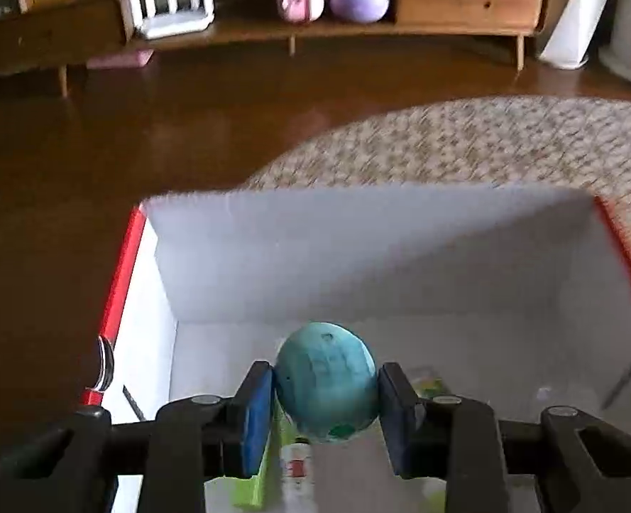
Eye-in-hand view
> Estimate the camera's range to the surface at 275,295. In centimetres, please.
It's about 33.9 centimetres away.
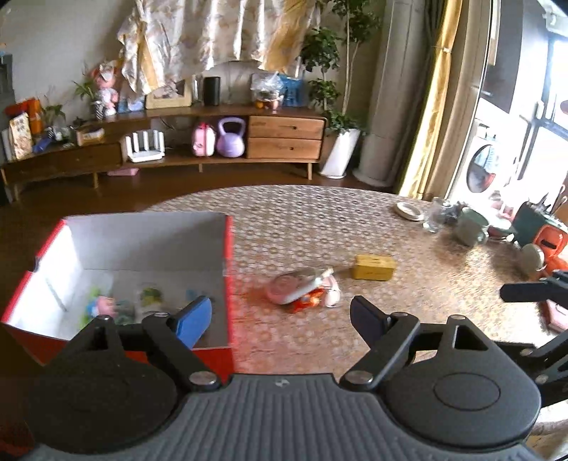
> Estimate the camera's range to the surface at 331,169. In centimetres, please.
It's about 189.1 centimetres away.
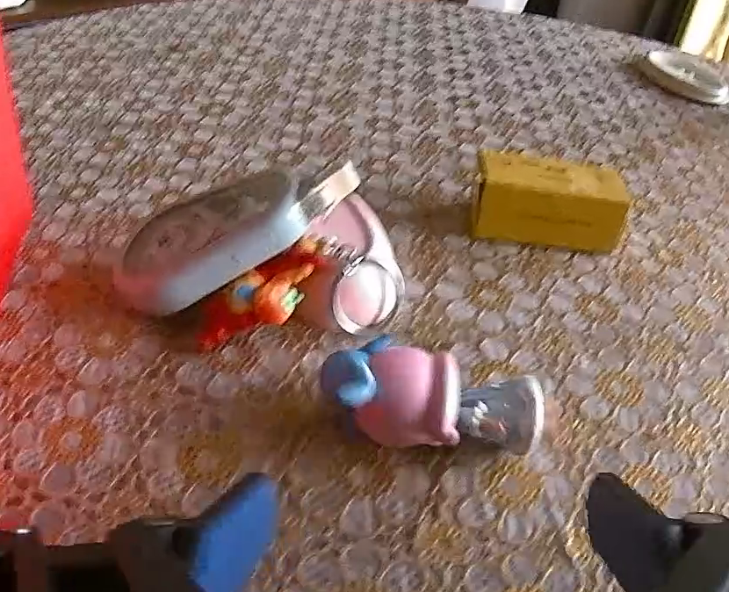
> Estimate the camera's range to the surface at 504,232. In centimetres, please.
It's about 28.9 centimetres away.
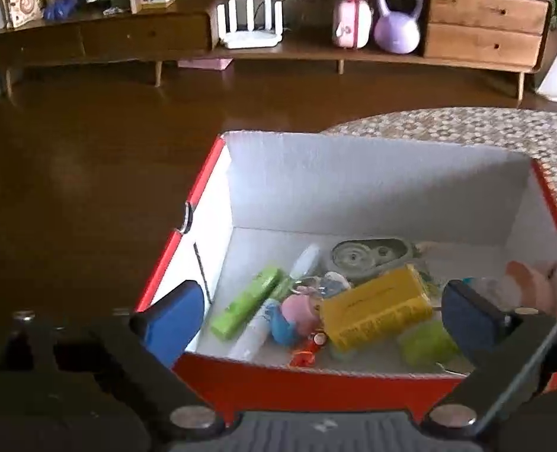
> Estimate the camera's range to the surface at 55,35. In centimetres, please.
It's about 160.0 centimetres away.
